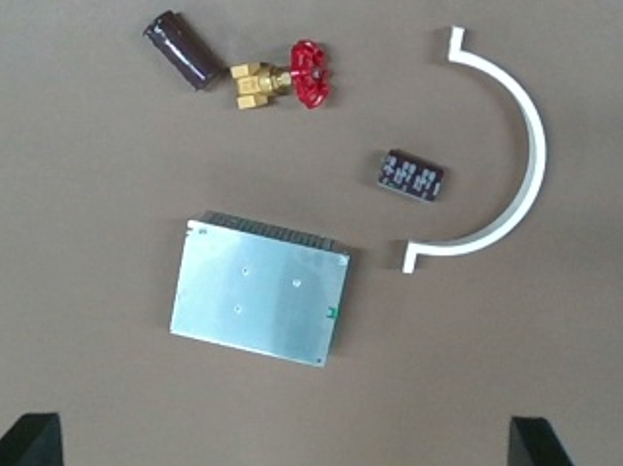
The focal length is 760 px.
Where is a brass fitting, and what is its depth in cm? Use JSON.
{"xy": [258, 80], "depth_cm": 58.4}
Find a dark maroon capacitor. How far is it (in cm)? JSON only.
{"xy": [180, 45], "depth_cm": 58.5}
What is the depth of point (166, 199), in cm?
63.3
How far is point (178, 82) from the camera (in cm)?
61.3
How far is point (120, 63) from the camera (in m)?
0.61
